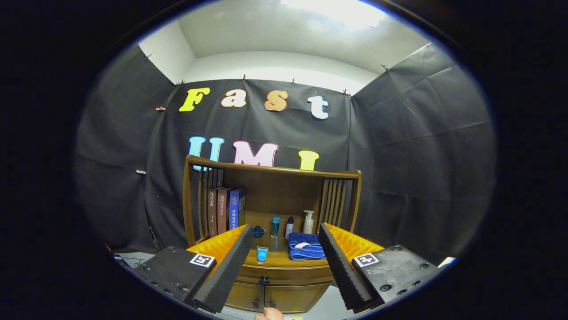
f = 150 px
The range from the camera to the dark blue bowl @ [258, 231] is 60.6 centimeters.
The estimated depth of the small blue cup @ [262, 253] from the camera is 44.2 centimeters.
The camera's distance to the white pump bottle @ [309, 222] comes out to 63.9 centimeters.
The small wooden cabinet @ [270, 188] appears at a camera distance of 73.4 centimeters.
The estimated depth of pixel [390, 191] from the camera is 73.9 centimeters.
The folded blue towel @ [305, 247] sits 45.4 centimeters from the camera.
